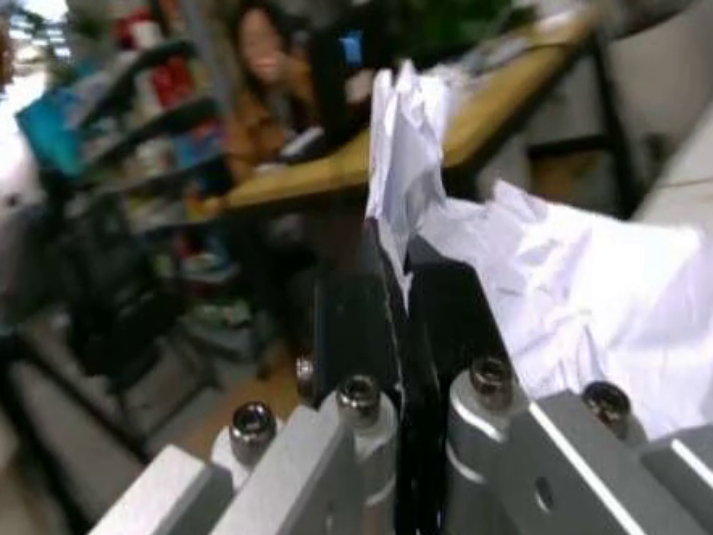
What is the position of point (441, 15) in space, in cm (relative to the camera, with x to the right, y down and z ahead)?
(38.1, -85.7, 234.6)

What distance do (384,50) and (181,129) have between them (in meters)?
1.486

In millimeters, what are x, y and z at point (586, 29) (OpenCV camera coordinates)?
(596, -465, 1364)

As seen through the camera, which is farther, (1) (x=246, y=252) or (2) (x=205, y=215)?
(2) (x=205, y=215)

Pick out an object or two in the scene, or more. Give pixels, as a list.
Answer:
- paper (576, 295)

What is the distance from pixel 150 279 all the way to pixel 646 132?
8.122 ft

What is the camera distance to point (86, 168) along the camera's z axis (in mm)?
3334

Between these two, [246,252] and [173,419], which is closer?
[246,252]

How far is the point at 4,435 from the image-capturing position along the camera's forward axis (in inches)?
25.28

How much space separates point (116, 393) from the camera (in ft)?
8.294

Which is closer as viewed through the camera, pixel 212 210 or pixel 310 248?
pixel 310 248

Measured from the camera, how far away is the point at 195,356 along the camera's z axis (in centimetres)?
288.9

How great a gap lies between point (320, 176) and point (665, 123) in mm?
1482

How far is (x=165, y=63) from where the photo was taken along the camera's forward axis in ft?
8.227

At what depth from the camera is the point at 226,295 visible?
2713 mm

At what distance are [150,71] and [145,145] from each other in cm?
49.2

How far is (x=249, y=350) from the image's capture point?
2592 millimetres

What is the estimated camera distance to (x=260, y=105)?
1969 millimetres
